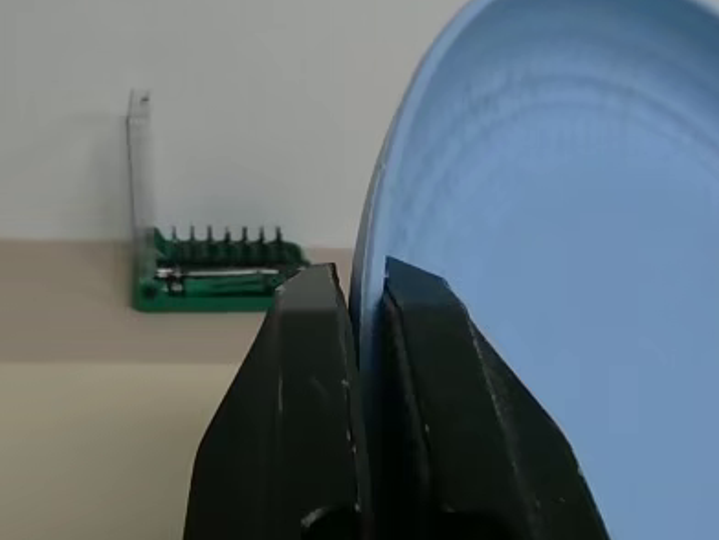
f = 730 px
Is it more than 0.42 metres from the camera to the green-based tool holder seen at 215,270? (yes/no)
Yes
